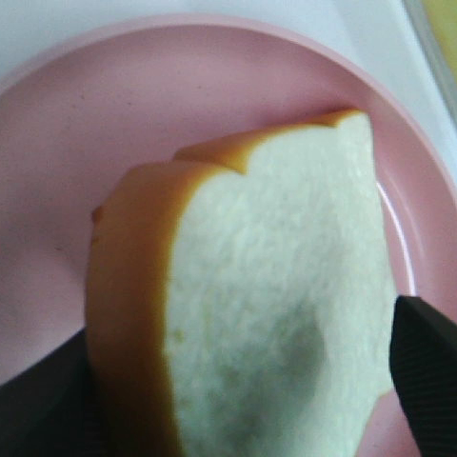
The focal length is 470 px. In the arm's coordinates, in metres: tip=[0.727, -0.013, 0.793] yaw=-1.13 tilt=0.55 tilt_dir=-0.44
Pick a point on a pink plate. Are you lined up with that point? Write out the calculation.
Pink plate: at (108, 102)
Spot straight below the gripper: (193, 289)
Offset right in the image: about -0.032 m
Offset up in the image: about 0.064 m
Image right, in the arm's axes = (cos(yaw), sin(yaw)) = (cos(-1.13), sin(-1.13)) = (0.427, -0.904)
Image up, in the arm's axes = (-sin(yaw), cos(yaw)) = (0.904, 0.427)
Move = offset right * image right + offset up * image up = -0.032 * (0.427, -0.904) + 0.064 * (0.904, 0.427) = (0.044, 0.056) m
Target = tip + move = (0.727, -0.013) + (0.044, 0.056) = (0.771, 0.043) m
Distance to move = sqrt(0.044^2 + 0.056^2) = 0.071 m
Lined up (within 0.02 m)? 0.071 >= 0.02, so no
